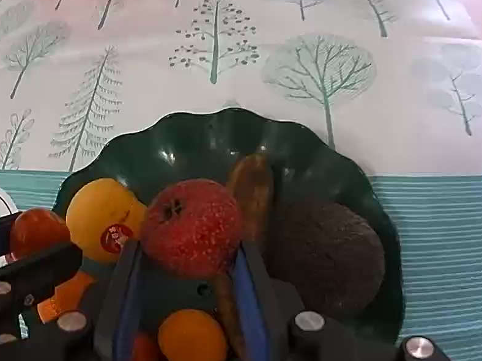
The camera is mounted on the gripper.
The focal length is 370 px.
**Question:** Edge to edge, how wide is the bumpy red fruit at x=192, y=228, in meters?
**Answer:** 0.031 m

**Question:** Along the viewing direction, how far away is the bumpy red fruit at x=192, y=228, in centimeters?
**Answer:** 11.0 cm

